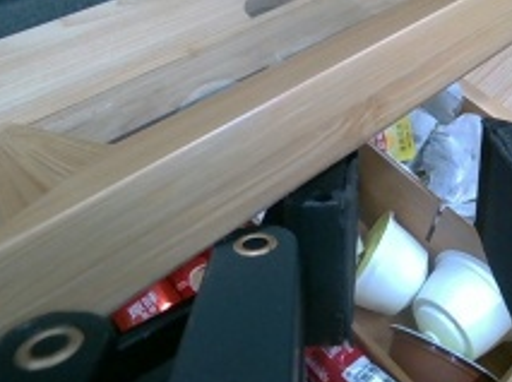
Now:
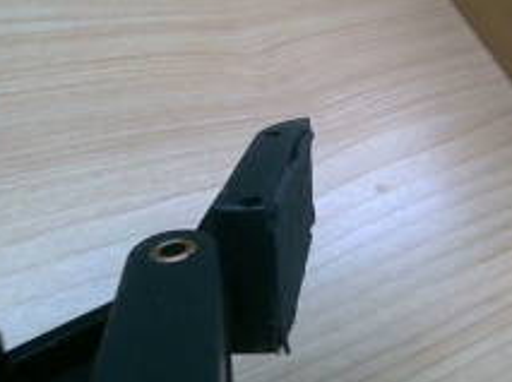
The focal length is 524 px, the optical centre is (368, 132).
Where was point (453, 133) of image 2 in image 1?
out of view
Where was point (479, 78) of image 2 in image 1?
out of view
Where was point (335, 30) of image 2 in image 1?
out of view
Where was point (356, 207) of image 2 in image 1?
out of view
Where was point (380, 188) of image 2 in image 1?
out of view
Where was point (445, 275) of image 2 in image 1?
out of view
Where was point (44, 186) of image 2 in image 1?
out of view
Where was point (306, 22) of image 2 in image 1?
out of view
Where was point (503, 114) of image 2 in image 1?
out of view
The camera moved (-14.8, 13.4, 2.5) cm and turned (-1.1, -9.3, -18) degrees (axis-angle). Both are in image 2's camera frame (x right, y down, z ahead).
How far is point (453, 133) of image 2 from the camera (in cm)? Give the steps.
Match in image 1: out of view, so can't triangulate
Estimated depth ≈ 19.1 cm
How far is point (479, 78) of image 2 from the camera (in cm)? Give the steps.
Match in image 1: out of view, so can't triangulate
Estimated depth ≈ 21.2 cm
